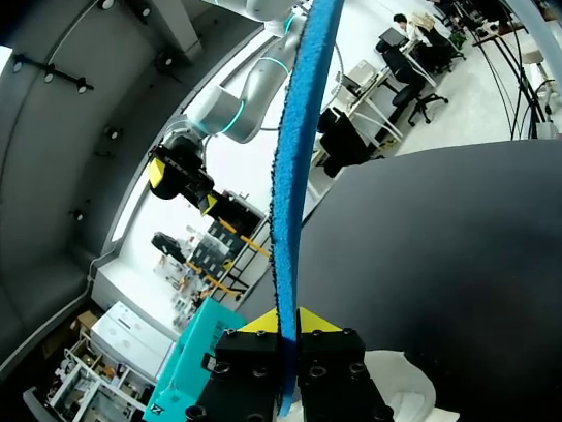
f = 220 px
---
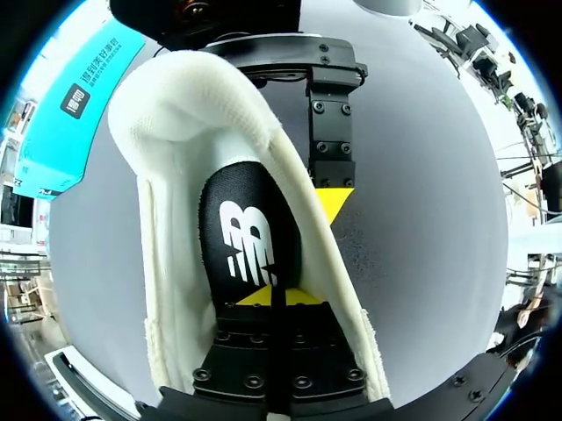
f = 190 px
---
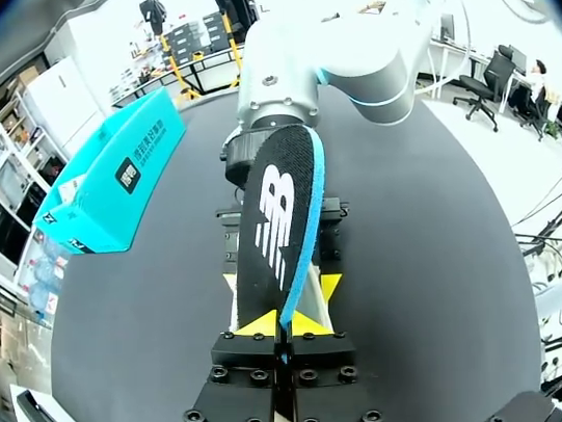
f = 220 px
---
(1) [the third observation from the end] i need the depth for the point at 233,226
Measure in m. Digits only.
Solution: 2.45
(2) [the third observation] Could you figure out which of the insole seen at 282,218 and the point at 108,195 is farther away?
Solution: point at 108,195
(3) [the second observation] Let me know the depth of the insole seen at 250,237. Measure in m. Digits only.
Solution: 0.10
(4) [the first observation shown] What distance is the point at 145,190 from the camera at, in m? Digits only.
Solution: 3.04
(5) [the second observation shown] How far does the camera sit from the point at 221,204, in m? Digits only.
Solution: 0.10
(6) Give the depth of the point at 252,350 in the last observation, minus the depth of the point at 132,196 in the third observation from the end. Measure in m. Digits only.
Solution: -2.54
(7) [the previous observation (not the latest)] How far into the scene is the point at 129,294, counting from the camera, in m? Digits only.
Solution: 0.14
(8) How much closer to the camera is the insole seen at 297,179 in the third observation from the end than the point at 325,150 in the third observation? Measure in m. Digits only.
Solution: 0.33
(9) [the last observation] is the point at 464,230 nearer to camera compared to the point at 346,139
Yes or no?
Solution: yes
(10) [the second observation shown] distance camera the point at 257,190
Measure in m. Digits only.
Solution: 0.10
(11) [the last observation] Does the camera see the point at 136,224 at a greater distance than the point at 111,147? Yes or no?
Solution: yes
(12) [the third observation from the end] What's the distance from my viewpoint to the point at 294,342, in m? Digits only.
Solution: 0.08
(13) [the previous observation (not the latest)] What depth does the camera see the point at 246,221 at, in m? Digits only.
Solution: 0.10
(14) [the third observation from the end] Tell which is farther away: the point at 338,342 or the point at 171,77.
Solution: point at 171,77
